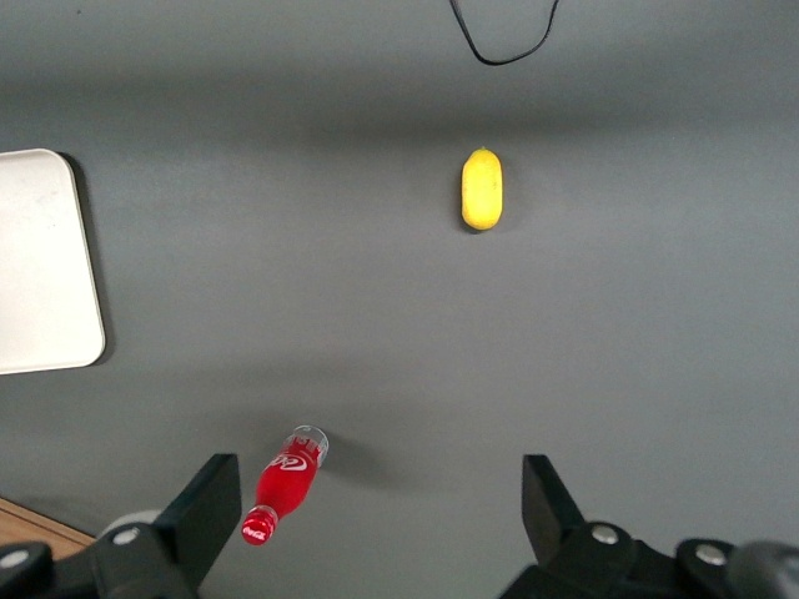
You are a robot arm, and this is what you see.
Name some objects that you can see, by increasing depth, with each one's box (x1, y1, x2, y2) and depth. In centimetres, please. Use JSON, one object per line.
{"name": "red soda bottle", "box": [241, 426, 328, 545], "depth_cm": 48.3}
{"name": "yellow oblong object", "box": [462, 147, 503, 231], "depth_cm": 50.5}

